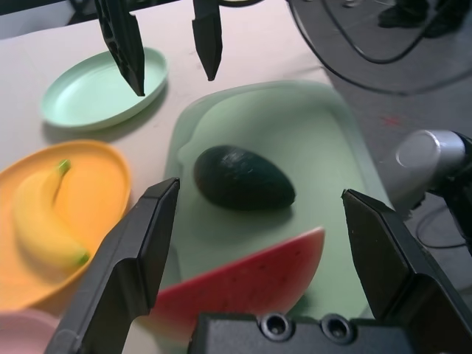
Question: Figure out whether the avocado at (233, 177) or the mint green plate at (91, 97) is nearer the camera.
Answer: the avocado

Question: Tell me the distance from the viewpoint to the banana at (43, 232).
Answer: 27.6 cm or so.

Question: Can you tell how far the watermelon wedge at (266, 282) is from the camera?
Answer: It's 18.4 cm away.

